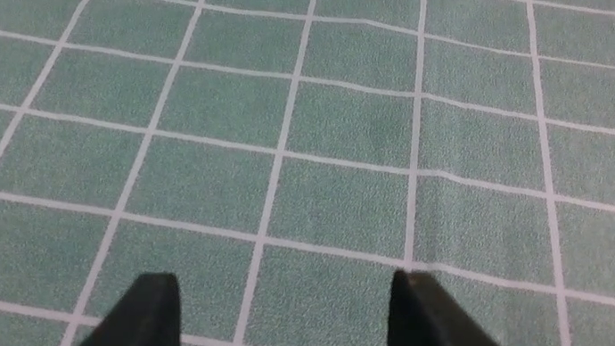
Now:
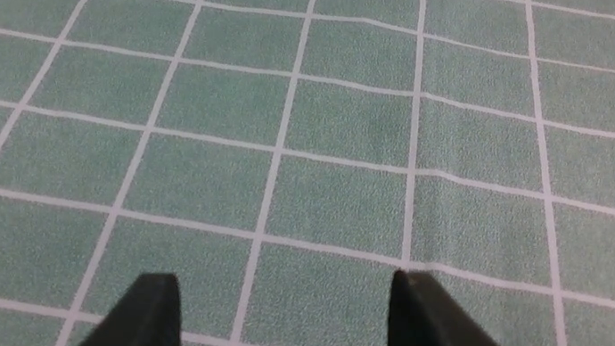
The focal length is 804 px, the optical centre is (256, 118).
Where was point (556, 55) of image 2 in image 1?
[558, 53]
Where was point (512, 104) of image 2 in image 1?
[514, 103]
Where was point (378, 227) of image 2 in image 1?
[380, 229]
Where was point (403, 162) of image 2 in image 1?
[405, 163]
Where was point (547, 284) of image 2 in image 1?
[551, 283]
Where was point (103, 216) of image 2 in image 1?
[106, 219]
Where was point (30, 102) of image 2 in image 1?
[32, 105]
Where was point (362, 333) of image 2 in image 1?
[365, 335]
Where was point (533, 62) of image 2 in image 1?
[535, 60]
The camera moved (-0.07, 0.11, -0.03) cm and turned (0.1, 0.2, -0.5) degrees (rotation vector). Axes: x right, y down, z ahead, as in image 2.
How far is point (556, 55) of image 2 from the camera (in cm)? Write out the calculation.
Match in image 1: (558, 53)
Lens distortion: small
Without the rotation = (558, 53) rotated by (-0.1, -0.2, 0.5) degrees = (555, 57)
Shift in y = 57 − 55 = 2 px, too small to triangulate
Depth ≈ 34.3 cm
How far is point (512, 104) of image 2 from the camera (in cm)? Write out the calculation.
Match in image 1: (514, 103)
Lens distortion: small
Without the rotation = (514, 103) rotated by (-0.1, -0.2, 0.5) degrees = (511, 107)
Shift in y = 107 − 104 = 3 px, too small to triangulate
Depth ≈ 31.8 cm
